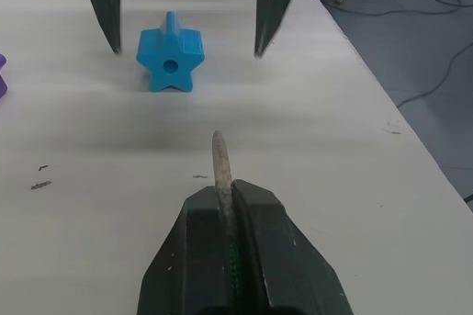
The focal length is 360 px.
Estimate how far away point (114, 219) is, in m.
0.128
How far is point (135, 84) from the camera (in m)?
0.193
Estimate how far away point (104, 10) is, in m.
0.168
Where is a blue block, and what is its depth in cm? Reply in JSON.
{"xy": [169, 49], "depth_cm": 17.4}
